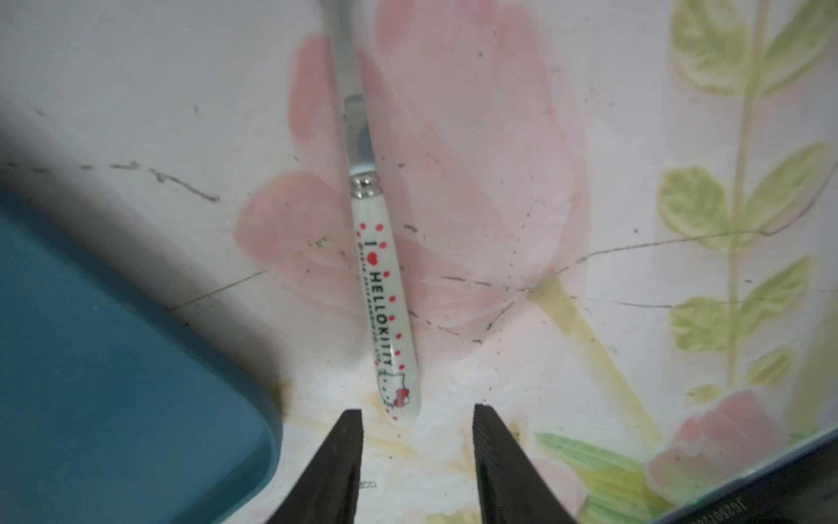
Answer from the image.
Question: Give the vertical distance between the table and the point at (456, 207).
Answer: Measured up from the table, the point at (456, 207) is at 0 centimetres.

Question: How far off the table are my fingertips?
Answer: To bring its tips level with the table, the hand must descend 2 centimetres.

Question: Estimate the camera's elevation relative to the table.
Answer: The lens's height over the table is 9 centimetres.

